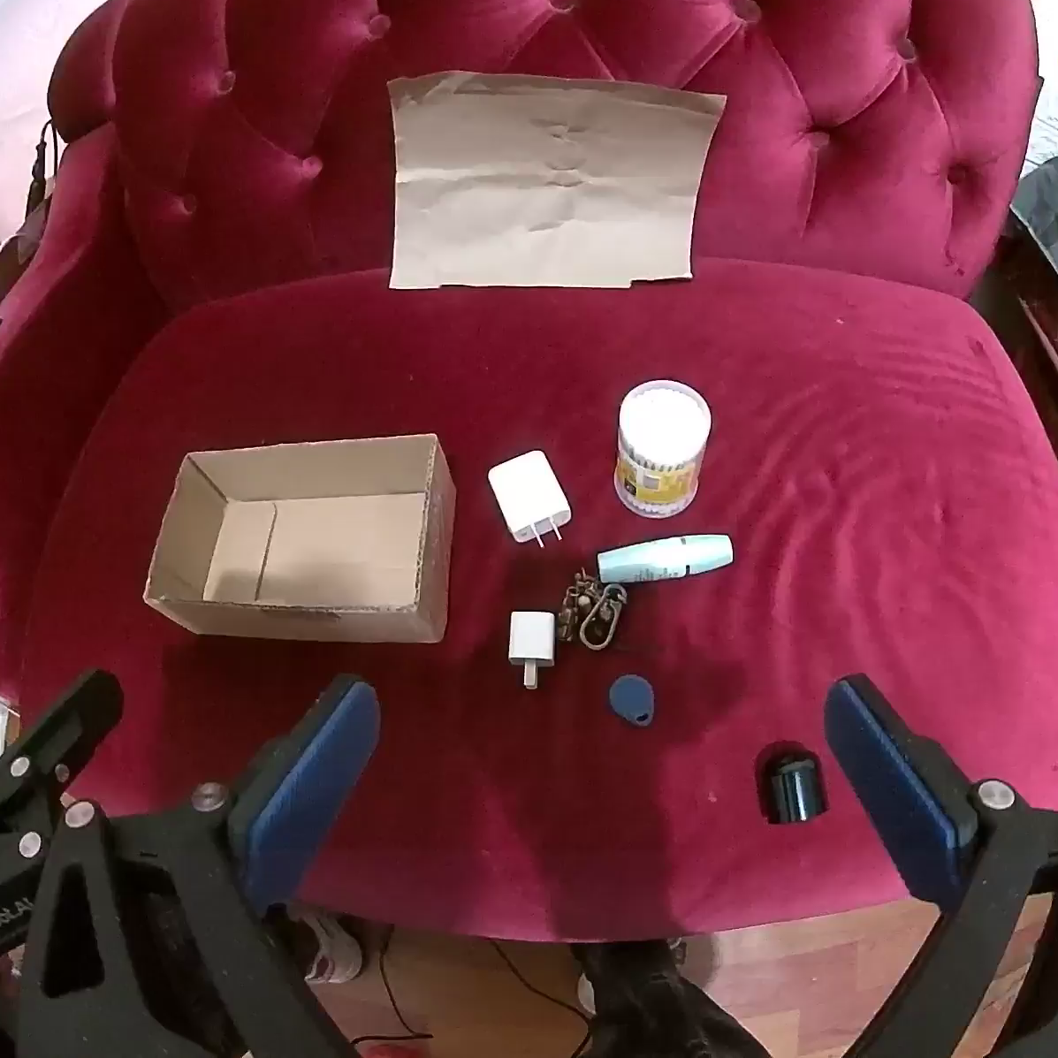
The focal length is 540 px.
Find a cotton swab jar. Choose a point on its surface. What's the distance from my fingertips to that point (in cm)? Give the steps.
Where the fingertips would meet: at (609, 673), depth ≈ 12.9 cm
Cotton swab jar: at (666, 422), depth ≈ 31.9 cm
Forward = object depth - fingertip depth = 31.9 - 12.9 = 19.0 cm
Right of the fingertips ≈ 3.6 cm
Down from the fingertips ≈ -9.7 cm
Total distance = √(forward² + right² + down²) = √(19.0² + 3.6² + (-9.7)²) = 21.6 cm
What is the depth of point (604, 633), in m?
0.335
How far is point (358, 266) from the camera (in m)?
0.517
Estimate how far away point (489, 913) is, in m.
0.261
